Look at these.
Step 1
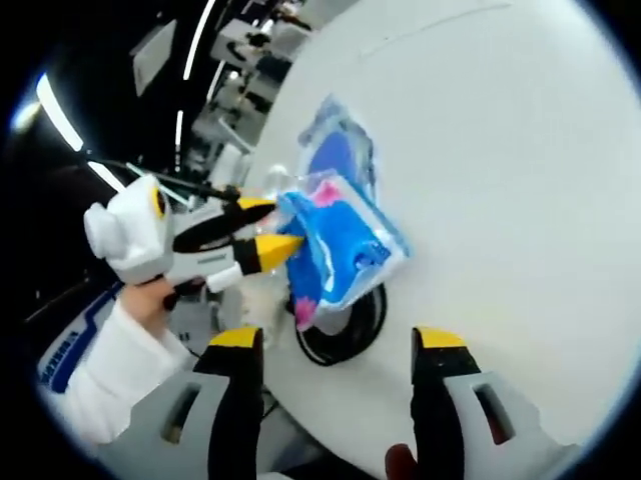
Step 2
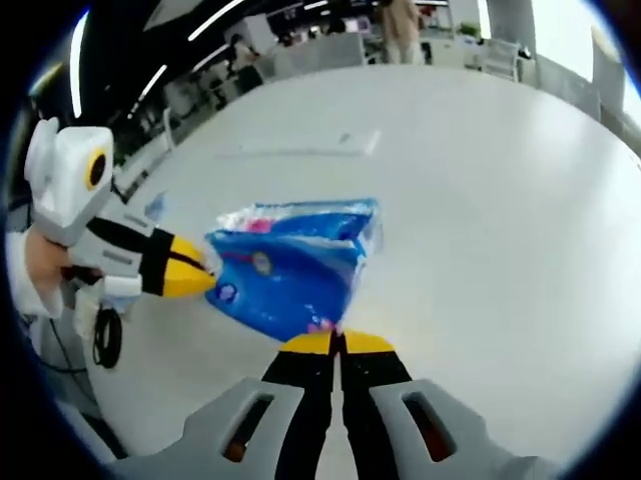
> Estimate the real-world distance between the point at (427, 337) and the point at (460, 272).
0.05 m
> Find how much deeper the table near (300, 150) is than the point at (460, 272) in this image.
0.14 m
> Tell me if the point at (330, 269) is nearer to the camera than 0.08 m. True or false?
false
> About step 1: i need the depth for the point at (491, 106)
0.11 m
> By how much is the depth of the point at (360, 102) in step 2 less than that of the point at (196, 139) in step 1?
3.14 m
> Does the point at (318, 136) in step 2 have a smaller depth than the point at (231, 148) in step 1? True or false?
true
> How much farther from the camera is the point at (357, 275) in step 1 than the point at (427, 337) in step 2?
0.04 m
